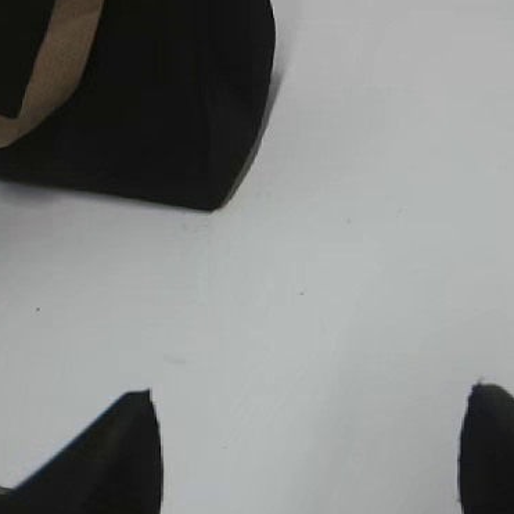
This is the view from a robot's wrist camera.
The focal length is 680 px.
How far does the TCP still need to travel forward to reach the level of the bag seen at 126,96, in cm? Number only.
30
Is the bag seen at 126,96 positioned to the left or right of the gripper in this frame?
left
